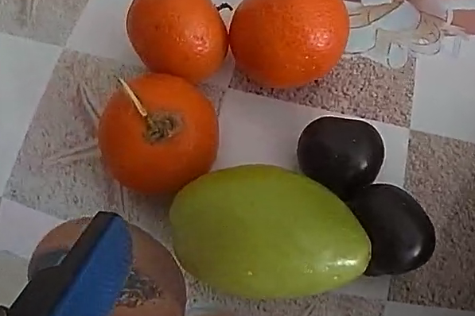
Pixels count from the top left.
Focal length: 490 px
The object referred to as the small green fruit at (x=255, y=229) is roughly 5 cm long.
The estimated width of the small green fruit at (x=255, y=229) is 3 cm.
